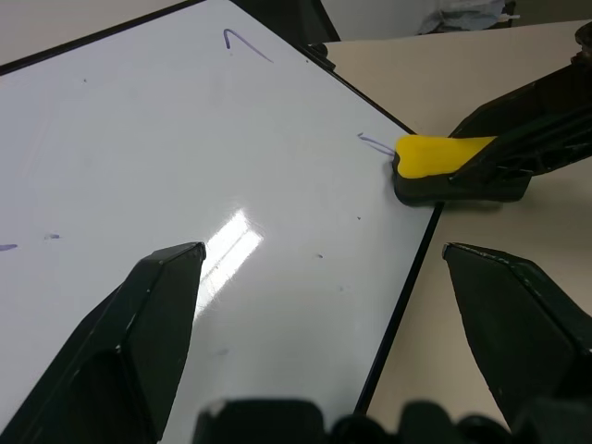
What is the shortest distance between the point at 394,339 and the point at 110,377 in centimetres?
12.5

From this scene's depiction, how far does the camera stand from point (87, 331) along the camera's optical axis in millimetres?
62

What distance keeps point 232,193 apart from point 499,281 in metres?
0.114

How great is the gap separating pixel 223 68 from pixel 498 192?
0.163 metres

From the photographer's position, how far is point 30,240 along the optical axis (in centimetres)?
12.0

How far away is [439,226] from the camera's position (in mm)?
221

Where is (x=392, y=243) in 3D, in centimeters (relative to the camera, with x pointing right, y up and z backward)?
(5.0, -1.0, -19.0)

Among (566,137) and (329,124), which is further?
(329,124)

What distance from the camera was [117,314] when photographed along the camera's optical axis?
0.064 meters

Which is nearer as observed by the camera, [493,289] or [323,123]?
[493,289]

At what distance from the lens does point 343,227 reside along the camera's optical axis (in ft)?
0.594

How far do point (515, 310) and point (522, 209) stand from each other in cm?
18.3

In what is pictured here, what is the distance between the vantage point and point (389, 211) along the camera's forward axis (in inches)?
7.95

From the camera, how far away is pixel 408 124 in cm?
31.1

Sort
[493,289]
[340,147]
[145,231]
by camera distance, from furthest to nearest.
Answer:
[340,147]
[145,231]
[493,289]

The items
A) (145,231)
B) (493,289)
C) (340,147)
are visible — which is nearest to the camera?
(493,289)

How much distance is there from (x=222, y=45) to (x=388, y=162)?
0.120 metres

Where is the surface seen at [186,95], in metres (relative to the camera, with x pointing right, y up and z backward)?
(-0.054, 0.064, -0.181)

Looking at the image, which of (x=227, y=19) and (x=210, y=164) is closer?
(x=210, y=164)

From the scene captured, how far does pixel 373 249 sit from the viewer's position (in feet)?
0.596

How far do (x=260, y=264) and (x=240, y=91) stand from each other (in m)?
0.103

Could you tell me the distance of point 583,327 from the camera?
6.1 cm

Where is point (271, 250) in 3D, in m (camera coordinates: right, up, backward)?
(-0.010, -0.011, -0.156)
